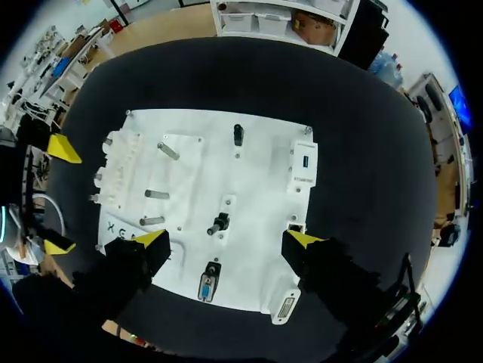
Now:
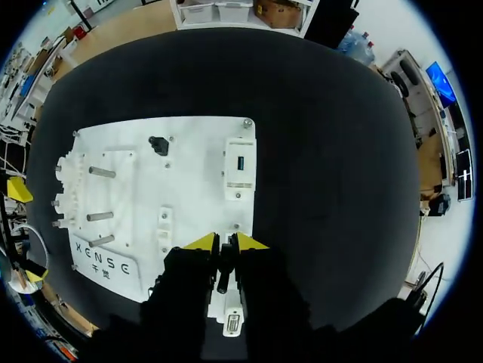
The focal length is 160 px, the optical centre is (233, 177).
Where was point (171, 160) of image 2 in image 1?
[241, 151]
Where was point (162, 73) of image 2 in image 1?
[227, 74]
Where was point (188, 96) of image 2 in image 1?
[254, 98]
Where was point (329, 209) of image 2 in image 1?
[363, 212]
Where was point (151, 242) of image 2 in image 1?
[206, 228]
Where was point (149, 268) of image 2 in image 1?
[197, 256]
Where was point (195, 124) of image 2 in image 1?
[264, 124]
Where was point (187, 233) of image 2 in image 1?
[248, 221]
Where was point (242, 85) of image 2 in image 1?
[300, 97]
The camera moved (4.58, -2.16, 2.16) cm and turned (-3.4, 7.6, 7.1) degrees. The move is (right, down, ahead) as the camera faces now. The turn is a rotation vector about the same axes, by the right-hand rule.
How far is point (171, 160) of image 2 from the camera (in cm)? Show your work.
Match in image 1: (241, 151)
Lens distortion: small
Corrected for the turn = (241, 151) rotated by (3.4, -7.6, -7.1) degrees = (216, 142)
Shift in x = 216 - 171 = 45 px
Pixels from centre = 216 - 233 = -17 px
Depth = (focal length × move right - pixels from centre × move ahead) / shift = (160 × 4.58 - (-17) × 2.16) / 45 = (732.8 - (-36.72)) / 45 = 769.52 / 45 = 17.1 cm
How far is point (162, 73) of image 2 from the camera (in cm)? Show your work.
Match in image 1: (227, 74)
Lens distortion: too large to triangulate
Estimated depth ≈ 18.5 cm
